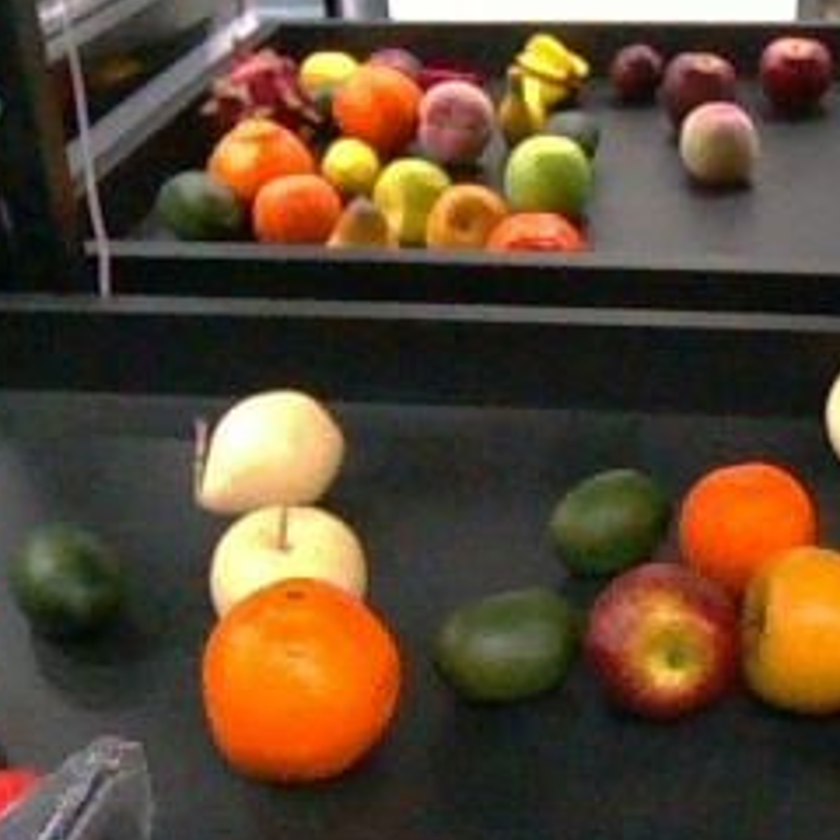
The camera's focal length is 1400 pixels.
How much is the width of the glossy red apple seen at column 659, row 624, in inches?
3.3in

